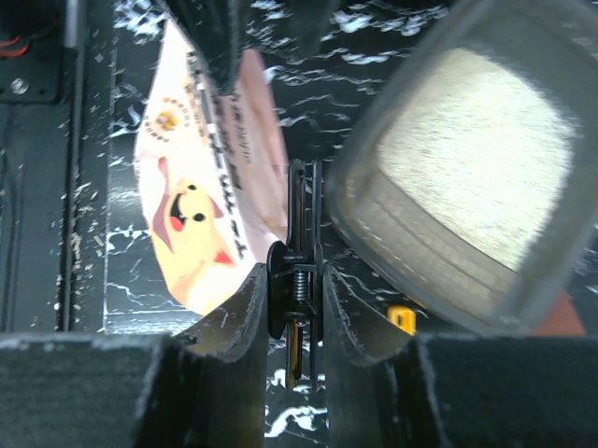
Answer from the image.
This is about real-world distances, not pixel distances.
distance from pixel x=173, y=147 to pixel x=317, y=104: 20.5 cm
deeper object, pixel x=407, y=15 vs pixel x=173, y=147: pixel x=407, y=15
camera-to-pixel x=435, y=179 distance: 41.7 cm
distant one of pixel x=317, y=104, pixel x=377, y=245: pixel x=317, y=104
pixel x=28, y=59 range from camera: 39.8 cm
